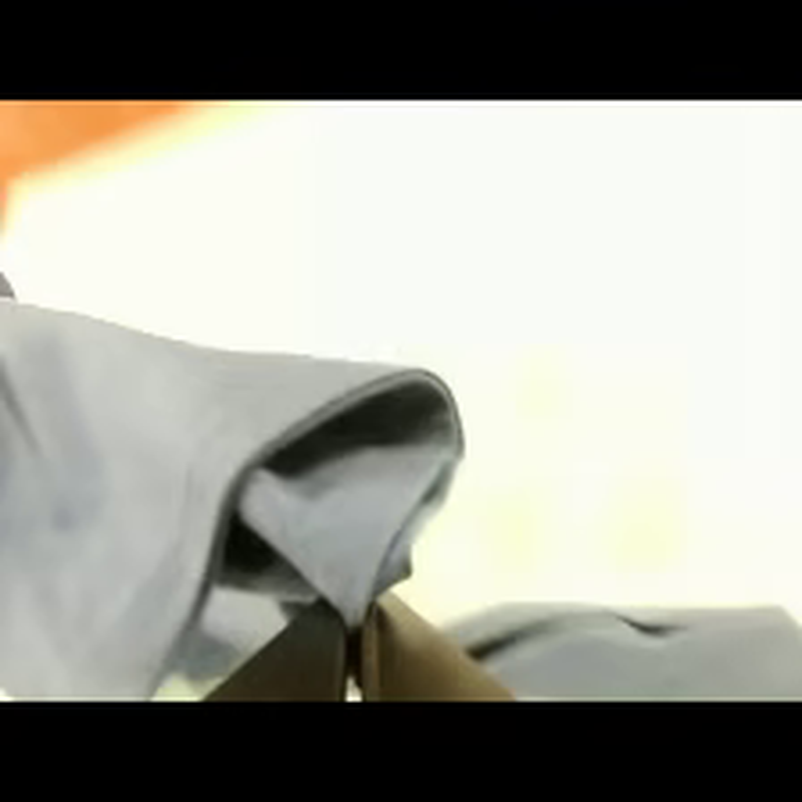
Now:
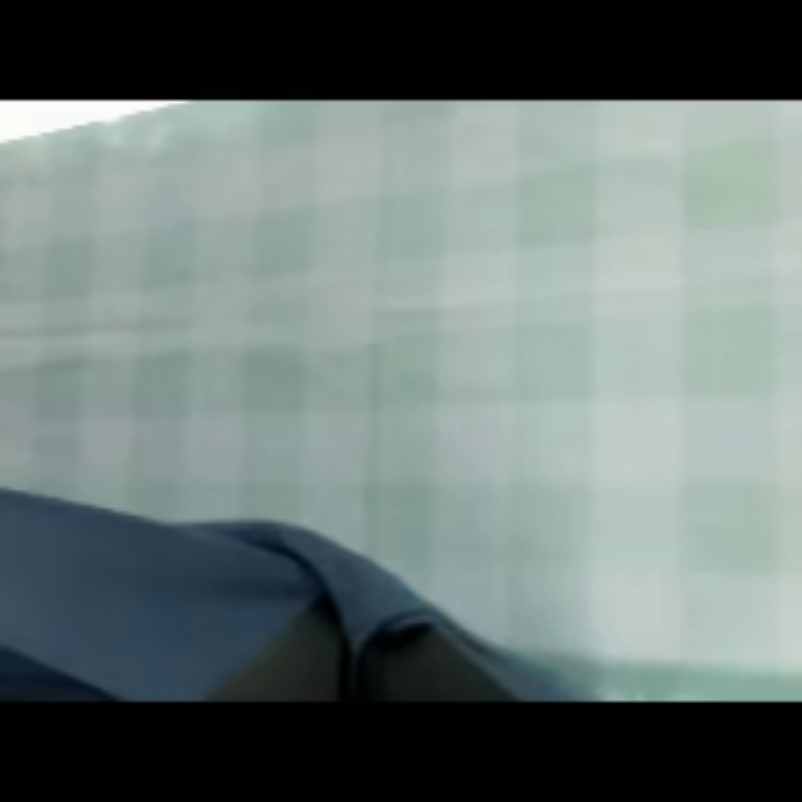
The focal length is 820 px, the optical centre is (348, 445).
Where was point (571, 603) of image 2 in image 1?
out of view
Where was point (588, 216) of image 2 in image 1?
out of view
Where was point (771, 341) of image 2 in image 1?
out of view
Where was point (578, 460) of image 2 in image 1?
out of view
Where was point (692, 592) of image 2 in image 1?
out of view
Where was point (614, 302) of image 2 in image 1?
out of view
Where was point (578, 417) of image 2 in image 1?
out of view
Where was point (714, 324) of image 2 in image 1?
out of view
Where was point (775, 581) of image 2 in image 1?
out of view
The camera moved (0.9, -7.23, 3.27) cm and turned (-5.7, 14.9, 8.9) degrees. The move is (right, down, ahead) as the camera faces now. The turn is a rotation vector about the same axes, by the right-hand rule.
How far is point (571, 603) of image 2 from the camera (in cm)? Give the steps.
Same point in image 1: out of view, so can't triangulate
Depth ≈ 40.1 cm
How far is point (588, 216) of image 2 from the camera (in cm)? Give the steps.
Same point in image 1: out of view, so can't triangulate
Depth ≈ 42.2 cm
